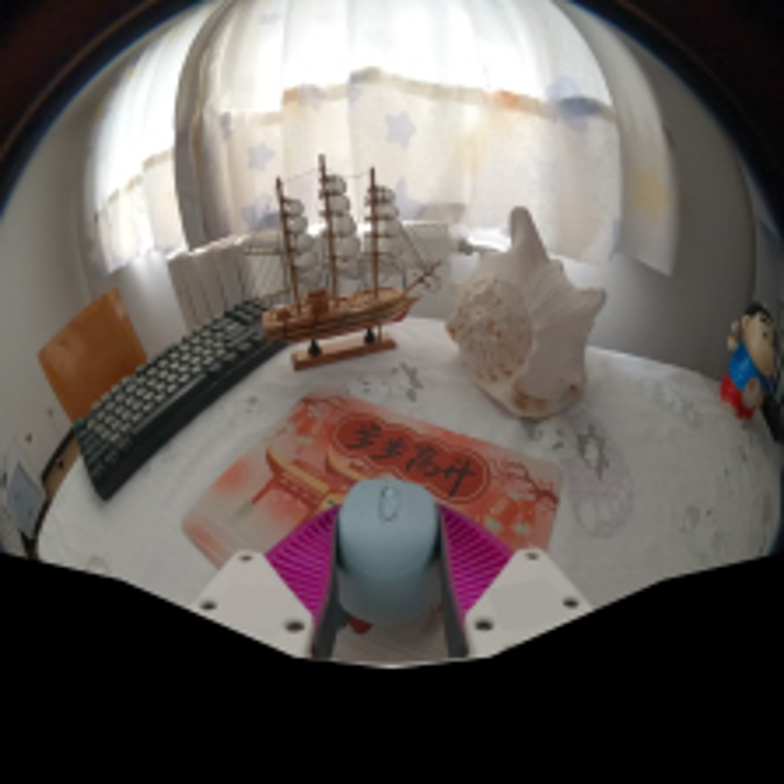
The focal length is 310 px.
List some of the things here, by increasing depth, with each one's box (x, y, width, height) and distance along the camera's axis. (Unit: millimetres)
black keyboard: [74, 301, 213, 199]; 243 mm
red mouse pad: [182, 392, 378, 175]; 266 mm
white conch shell: [448, 206, 158, 214]; 268 mm
wooden model sailing ship: [262, 158, 179, 213]; 330 mm

